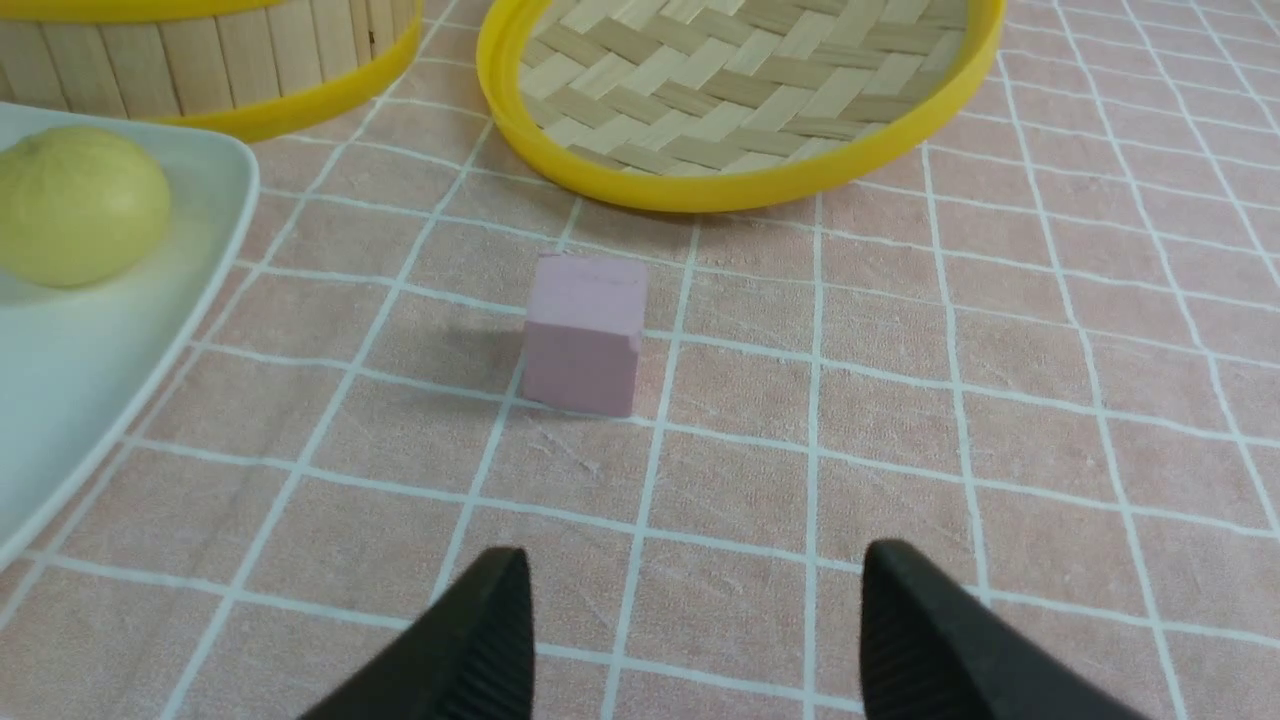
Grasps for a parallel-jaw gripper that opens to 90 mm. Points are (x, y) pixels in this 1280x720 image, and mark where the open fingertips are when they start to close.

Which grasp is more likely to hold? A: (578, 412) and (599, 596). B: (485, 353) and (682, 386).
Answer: B

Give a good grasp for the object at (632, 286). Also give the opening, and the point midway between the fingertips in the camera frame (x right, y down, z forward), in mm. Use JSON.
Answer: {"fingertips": [[497, 347], [672, 363]], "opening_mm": 56, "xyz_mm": [-23, -7, 288]}

